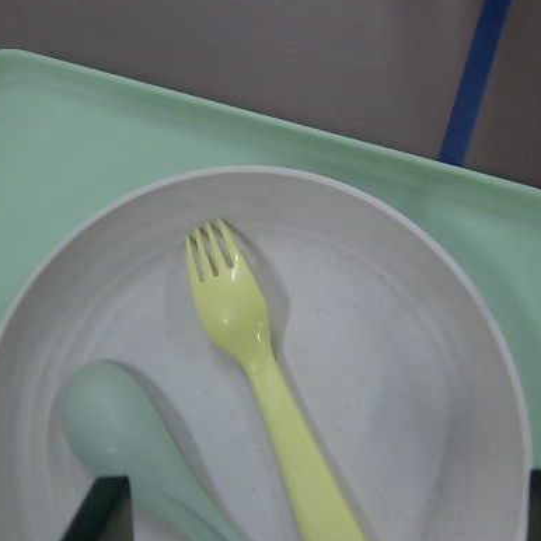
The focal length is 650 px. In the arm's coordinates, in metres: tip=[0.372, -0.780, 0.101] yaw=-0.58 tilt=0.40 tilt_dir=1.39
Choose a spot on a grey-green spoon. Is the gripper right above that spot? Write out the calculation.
Grey-green spoon: at (117, 433)
Where the gripper would land: (349, 469)
Offset right in the picture ≈ -0.082 m
Offset up in the picture ≈ 0.013 m
Picture right, in the arm's axes = (cos(yaw), sin(yaw)) = (cos(-0.58), sin(-0.58)) = (0.836, -0.548)
Picture up, in the arm's axes = (-sin(yaw), cos(yaw)) = (0.548, 0.836)
Move = offset right × picture right + offset up × picture up = -0.082 × (0.836, -0.548) + 0.013 × (0.548, 0.836) = (-0.061, 0.056) m
Goal = tip + move = (0.372, -0.780) + (-0.061, 0.056) = (0.311, -0.724) m
Distance to move = √((-0.061)² + 0.056²) = 0.083 m
Lined up (within 0.02 m)? 0.083 ≥ 0.02, so no
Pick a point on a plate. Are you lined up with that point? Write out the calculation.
Plate: at (391, 351)
Where the gripper would land: (349, 469)
Offset right in the picture ≈ 0.018 m
Offset up in the picture ≈ 0.042 m
Picture right, in the arm's axes = (cos(yaw), sin(yaw)) = (cos(-0.58), sin(-0.58)) = (0.836, -0.548)
Picture up, in the arm's axes = (-sin(yaw), cos(yaw)) = (0.548, 0.836)
Move = offset right × picture right + offset up × picture up = 0.018 × (0.836, -0.548) + 0.042 × (0.548, 0.836) = (0.038, 0.025) m
Goal = tip + move = (0.372, -0.780) + (0.038, 0.025) = (0.410, -0.755) m
Distance to move = √(0.038² + 0.025²) = 0.045 m
Lined up (within 0.02 m)? 0.045 ≥ 0.02, so no
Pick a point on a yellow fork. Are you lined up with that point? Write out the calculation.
Yellow fork: at (229, 300)
Where the gripper would land: (349, 469)
Offset right in the picture ≈ -0.040 m
Offset up in the picture ≈ 0.061 m
Picture right, in the arm's axes = (cos(yaw), sin(yaw)) = (cos(-0.58), sin(-0.58)) = (0.836, -0.548)
Picture up, in the arm's axes = (-sin(yaw), cos(yaw)) = (0.548, 0.836)
Move = offset right × picture right + offset up × picture up = -0.040 × (0.836, -0.548) + 0.061 × (0.548, 0.836) = (0.000, 0.073) m
Goal = tip + move = (0.372, -0.780) + (0.000, 0.073) = (0.372, -0.707) m
Distance to move = √(0.000² + 0.073²) = 0.073 m
Lined up (within 0.02 m)? 0.073 ≥ 0.02, so no
